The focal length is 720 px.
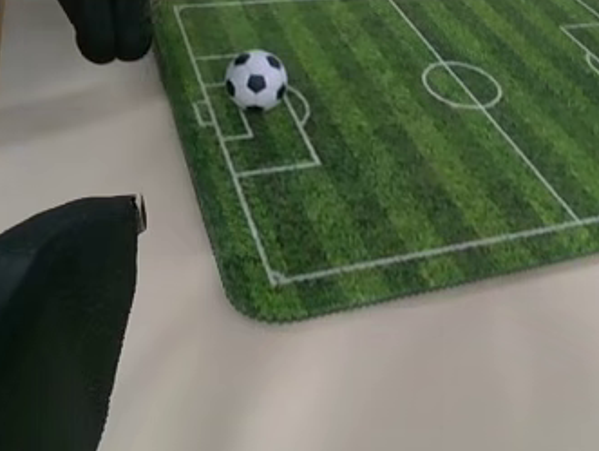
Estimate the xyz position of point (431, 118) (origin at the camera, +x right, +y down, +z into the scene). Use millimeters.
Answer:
(53, -43, 279)

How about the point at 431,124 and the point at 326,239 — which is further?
the point at 431,124

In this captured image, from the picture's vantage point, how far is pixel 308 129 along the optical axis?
0.269m

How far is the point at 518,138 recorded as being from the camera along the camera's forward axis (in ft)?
0.888

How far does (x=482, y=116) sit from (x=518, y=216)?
0.060 m

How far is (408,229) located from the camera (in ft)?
0.754

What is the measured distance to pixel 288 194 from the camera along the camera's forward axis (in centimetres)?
24.0

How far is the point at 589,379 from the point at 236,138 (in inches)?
5.67

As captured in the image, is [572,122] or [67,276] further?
[572,122]

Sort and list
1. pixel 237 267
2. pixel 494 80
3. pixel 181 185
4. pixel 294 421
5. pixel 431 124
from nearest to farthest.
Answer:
pixel 294 421 → pixel 237 267 → pixel 181 185 → pixel 431 124 → pixel 494 80

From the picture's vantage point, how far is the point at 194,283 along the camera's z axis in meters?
0.210

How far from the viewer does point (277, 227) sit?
22.8 cm

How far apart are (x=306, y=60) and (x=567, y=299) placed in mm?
155

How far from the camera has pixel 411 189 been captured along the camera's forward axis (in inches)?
9.62

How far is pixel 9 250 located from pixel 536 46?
30.3 cm

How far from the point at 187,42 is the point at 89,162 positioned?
0.288 feet

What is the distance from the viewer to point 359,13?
34.2cm

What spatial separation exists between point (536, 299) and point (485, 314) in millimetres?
18

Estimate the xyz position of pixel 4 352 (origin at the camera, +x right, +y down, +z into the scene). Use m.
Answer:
(-0.026, 0.011, 0.066)

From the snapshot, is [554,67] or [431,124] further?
[554,67]

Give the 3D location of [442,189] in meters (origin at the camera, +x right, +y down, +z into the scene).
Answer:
(0.050, -0.013, 0.245)

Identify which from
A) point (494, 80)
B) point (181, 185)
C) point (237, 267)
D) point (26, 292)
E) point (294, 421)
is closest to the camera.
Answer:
point (26, 292)

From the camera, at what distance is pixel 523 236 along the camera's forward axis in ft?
0.753
